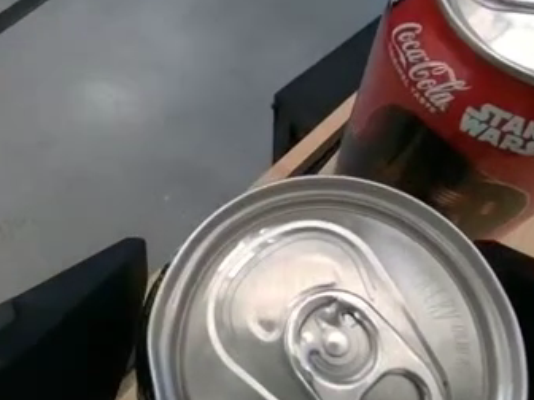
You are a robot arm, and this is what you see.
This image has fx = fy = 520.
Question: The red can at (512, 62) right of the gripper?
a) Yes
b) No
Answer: a

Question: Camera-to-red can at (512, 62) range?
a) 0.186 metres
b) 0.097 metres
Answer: b

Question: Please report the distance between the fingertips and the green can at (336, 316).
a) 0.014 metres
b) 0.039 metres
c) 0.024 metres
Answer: b

